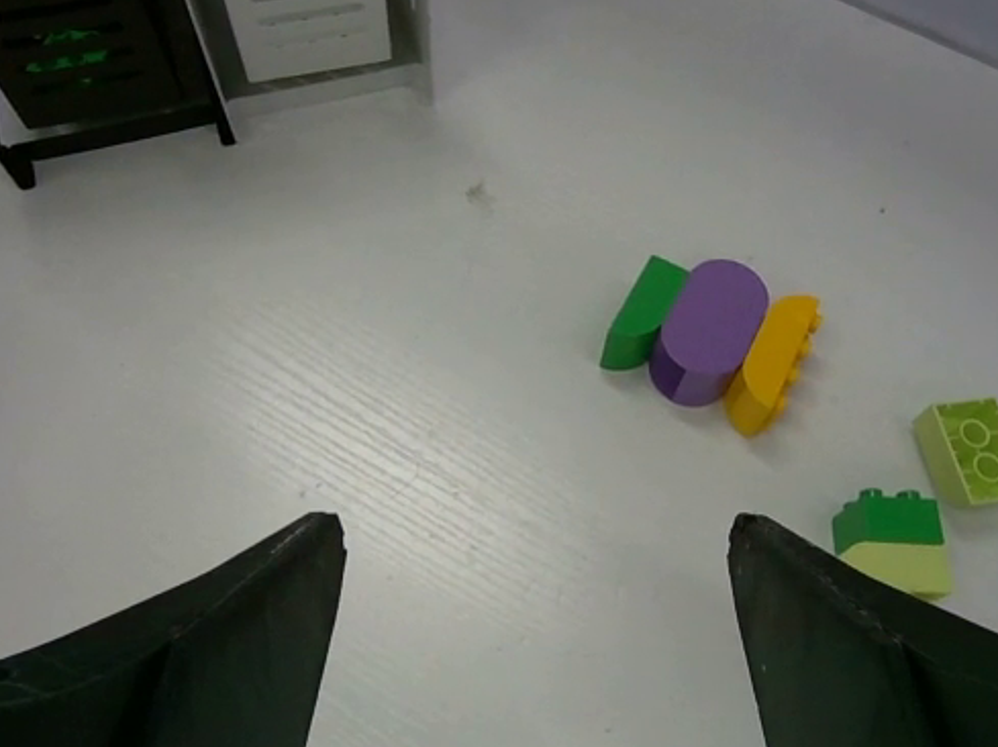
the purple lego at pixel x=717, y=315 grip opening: 0.037 m
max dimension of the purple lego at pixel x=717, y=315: 0.069 m
